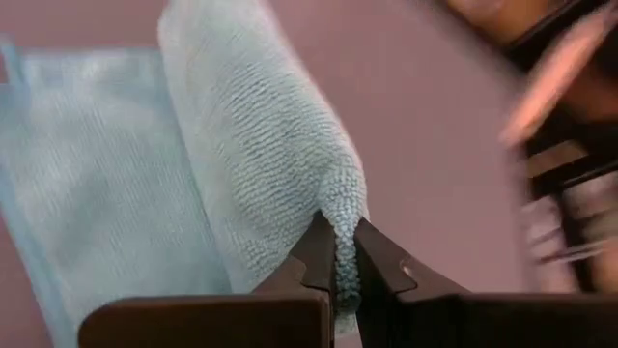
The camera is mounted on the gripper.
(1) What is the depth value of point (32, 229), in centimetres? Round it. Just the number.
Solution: 11
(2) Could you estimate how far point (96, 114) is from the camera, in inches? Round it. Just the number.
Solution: 5
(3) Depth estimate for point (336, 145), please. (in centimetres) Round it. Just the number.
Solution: 10
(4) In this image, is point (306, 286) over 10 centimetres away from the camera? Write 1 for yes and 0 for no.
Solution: 0
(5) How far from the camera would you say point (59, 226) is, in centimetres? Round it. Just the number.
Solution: 12
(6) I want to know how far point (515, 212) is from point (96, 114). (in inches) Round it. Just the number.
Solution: 13
